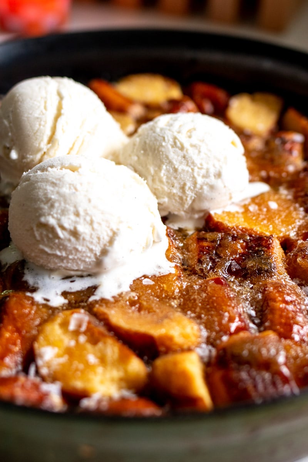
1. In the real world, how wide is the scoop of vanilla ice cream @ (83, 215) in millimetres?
Somewhere near 52 mm.
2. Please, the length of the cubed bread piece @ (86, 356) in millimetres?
It measures roughly 36 mm.
